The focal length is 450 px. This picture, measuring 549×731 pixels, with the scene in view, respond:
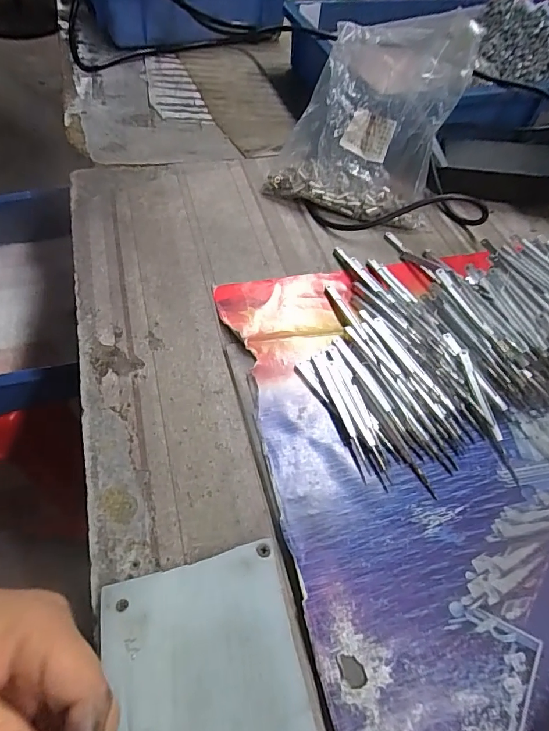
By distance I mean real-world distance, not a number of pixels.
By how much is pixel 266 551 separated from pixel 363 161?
1.200 ft

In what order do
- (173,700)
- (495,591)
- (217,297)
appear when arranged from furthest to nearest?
1. (217,297)
2. (495,591)
3. (173,700)

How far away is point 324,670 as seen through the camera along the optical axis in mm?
232

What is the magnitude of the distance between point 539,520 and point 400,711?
5.62 inches

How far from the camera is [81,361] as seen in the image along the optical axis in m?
0.317

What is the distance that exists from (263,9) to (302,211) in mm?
419

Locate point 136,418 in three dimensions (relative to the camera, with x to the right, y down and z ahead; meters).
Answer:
(-0.093, 0.035, 0.298)

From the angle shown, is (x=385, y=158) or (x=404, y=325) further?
(x=385, y=158)

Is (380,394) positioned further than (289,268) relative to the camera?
No

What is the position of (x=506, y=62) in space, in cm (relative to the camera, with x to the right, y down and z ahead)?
(32.9, -43.0, 62.4)

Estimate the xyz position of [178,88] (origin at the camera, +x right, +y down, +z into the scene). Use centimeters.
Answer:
(-12.4, -35.6, 55.2)

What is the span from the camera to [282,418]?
1.014 feet

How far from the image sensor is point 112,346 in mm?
327

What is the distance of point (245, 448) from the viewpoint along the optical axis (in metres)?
0.297

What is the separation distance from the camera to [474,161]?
0.458 meters

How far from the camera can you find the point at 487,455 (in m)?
0.313

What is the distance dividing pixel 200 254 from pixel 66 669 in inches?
12.00

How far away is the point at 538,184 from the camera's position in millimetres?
459

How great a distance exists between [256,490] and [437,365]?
162mm

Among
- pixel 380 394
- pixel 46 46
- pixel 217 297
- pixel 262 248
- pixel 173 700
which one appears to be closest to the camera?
pixel 173 700

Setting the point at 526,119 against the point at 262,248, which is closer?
the point at 262,248

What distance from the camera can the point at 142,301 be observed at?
353 mm

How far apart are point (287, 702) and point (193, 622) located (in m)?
0.057
